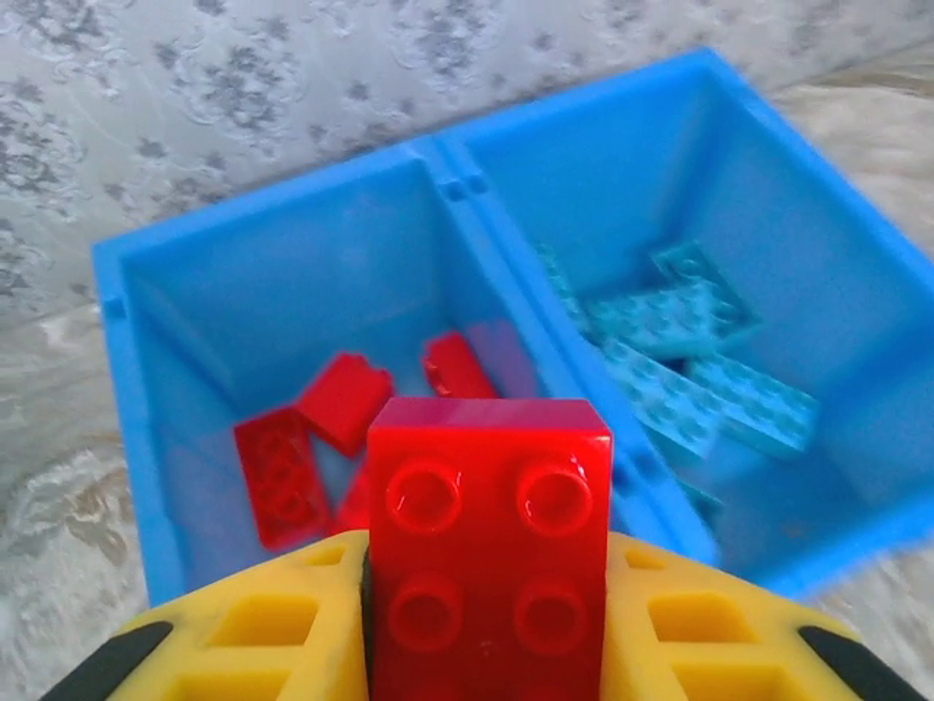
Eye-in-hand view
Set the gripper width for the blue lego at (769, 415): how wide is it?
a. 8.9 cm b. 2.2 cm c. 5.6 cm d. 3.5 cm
d
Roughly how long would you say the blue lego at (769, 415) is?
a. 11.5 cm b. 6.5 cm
b
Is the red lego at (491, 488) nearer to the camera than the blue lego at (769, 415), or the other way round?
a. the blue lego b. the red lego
b
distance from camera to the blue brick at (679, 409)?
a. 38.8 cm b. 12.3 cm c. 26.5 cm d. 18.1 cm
c
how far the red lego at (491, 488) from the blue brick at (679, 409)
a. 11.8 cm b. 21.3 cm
b
